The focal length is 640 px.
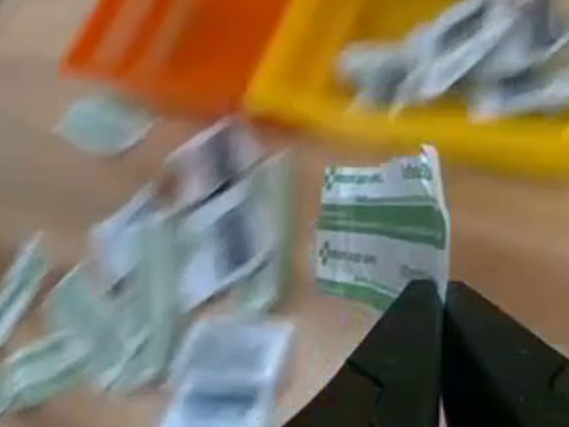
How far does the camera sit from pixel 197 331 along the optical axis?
32.3cm

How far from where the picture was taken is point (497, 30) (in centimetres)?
25.4

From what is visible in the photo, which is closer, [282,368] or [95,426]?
[282,368]

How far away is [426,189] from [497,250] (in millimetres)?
153

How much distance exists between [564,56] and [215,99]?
16.9cm

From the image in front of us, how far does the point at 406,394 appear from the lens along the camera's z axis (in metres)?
0.066

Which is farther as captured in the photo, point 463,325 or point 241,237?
point 241,237

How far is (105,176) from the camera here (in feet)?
1.381

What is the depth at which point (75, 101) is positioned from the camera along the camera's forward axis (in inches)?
18.71

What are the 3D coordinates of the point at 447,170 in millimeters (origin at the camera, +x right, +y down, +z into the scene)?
(75, -20, 285)

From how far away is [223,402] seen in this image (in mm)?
297

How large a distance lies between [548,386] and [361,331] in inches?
8.48

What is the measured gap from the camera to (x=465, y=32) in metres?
0.282

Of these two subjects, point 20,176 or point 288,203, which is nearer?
point 288,203

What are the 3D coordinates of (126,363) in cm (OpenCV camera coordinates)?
(-7.8, 7.5, 34.0)

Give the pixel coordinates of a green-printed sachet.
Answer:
[382, 227]

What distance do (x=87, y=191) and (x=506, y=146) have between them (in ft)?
0.928

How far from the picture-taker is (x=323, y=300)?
29.4cm
